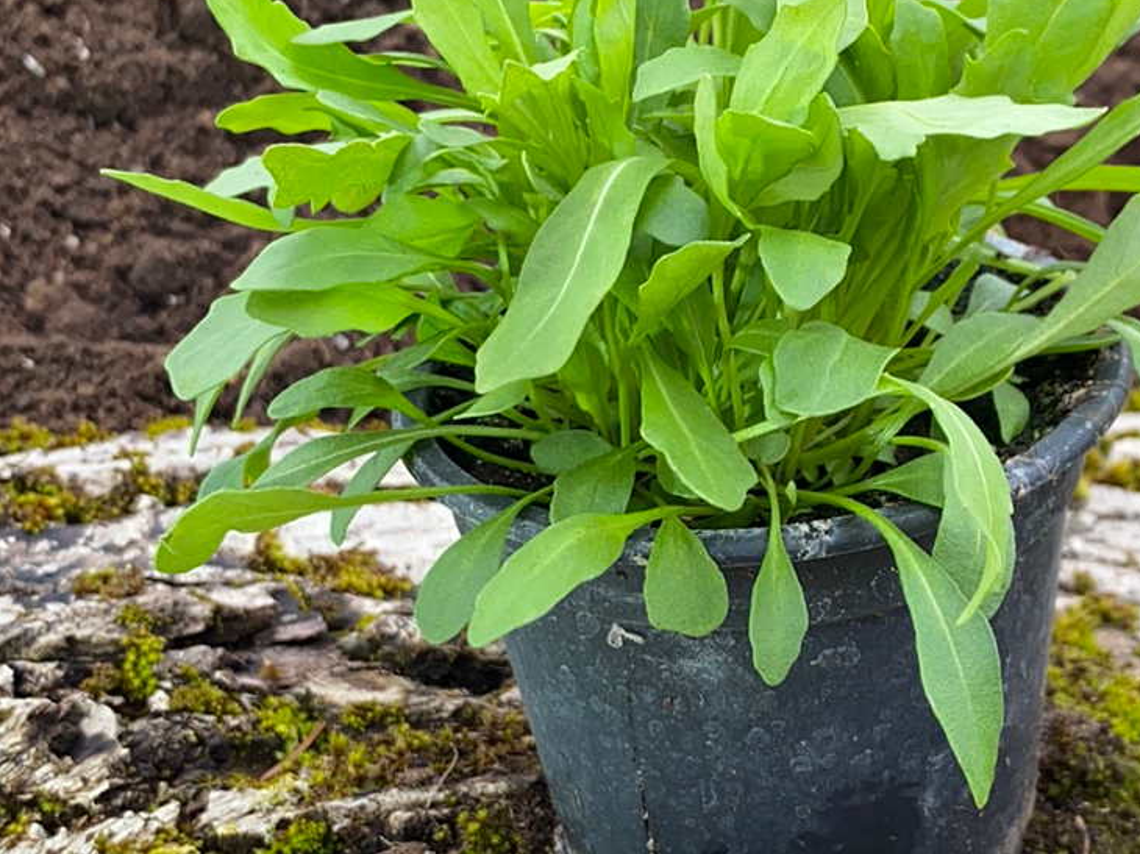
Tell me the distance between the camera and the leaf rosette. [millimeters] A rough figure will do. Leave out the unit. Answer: 361
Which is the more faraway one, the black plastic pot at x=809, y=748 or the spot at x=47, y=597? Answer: spot at x=47, y=597
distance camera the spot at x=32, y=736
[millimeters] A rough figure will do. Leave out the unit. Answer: 435
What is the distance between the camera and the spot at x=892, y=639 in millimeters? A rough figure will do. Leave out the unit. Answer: 383
